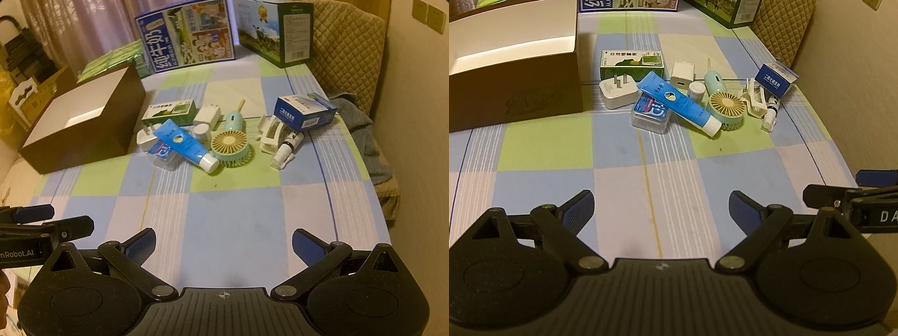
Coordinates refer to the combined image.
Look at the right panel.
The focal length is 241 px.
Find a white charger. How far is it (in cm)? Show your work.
Pixel: (683, 75)
Opposite edges: (672, 72), (694, 78)
Size in pixels = √((694 − 672)² + (78 − 72)²) = 23 px
Physical size ≈ 4.2 cm
Depth = focal length × physical size / size in pixels = 241 × 4.2 / 23 = 44.0 cm
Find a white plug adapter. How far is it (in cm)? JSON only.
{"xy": [616, 91], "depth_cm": 37.8}
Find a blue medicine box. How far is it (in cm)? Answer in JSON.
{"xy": [774, 80], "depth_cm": 40.4}
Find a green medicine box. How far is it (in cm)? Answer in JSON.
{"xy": [633, 64], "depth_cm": 41.7}
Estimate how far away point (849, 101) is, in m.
0.767
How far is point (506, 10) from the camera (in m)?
0.385
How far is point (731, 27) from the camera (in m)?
0.618
